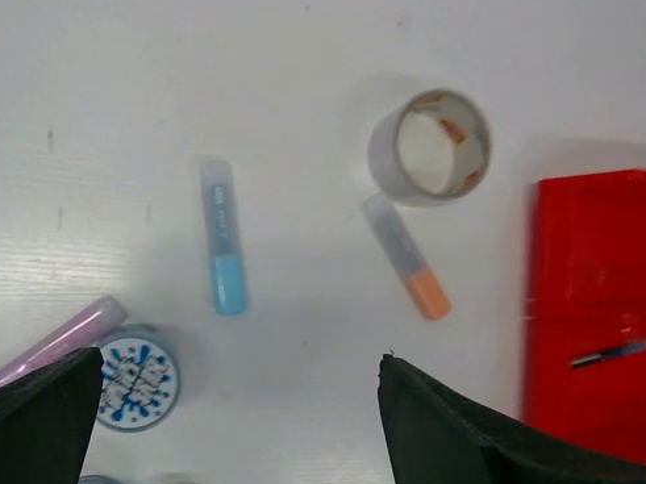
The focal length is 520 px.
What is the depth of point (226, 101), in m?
0.400
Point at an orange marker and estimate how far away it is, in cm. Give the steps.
Pixel: (391, 232)
Edge pixels: (370, 197), (442, 317)
Span in pixels = √((442 − 370)² + (317 − 197)²) = 140 px
True span ≈ 11.6 cm
Distance from the camera = focal length × true span / span in pixels = 520 × 11.6 / 140 = 43.1 cm
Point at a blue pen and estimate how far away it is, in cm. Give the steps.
Pixel: (215, 172)
Edge pixels: (214, 159), (232, 315)
Span in pixels = √((232 − 214)² + (315 − 159)²) = 157 px
True span ≈ 12.0 cm
Distance from the camera = focal length × true span / span in pixels = 520 × 12.0 / 157 = 39.7 cm
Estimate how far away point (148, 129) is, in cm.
38.9
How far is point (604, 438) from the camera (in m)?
0.470
